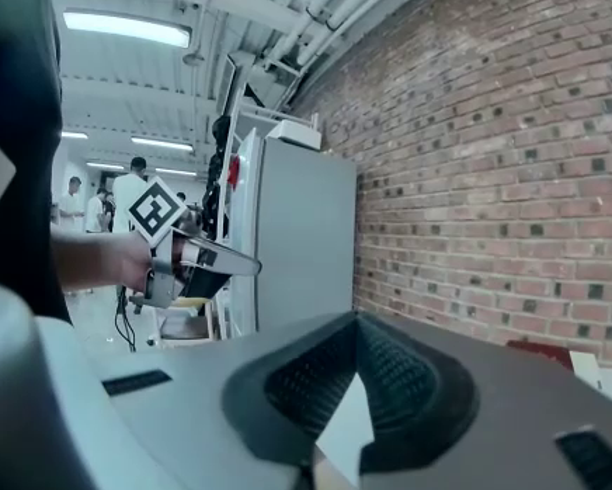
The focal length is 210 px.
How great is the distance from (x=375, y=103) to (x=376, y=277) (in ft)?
3.150

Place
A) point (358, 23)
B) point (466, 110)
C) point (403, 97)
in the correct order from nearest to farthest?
point (466, 110) < point (403, 97) < point (358, 23)

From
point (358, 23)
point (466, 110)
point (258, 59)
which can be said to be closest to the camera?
point (466, 110)

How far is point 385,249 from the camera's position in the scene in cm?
96.0

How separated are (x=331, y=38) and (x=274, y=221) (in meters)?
1.348

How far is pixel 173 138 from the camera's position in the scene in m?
3.646

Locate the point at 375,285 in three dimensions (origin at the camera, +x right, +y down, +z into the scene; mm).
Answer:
(342, 214, 1032)

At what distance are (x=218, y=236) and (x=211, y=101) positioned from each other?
260.6cm

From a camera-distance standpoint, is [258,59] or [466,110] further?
[258,59]

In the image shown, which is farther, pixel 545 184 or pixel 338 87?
pixel 338 87

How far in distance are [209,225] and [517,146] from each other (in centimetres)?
170.0

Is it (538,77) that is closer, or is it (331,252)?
(538,77)

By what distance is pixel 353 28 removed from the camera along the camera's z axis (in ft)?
3.387

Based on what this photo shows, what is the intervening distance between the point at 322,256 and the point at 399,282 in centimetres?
37.5

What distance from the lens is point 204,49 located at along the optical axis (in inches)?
66.00

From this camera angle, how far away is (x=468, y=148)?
1.796 feet

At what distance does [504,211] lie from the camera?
46.5 cm

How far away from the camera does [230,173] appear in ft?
3.275

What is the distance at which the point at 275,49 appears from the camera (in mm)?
1374

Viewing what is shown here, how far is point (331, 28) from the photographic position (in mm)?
973

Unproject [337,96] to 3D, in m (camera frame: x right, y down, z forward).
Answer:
(0.186, -1.098, 1.321)

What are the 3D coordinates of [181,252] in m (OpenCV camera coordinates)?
(-0.163, 0.013, 0.275)

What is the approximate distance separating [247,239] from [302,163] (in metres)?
0.396
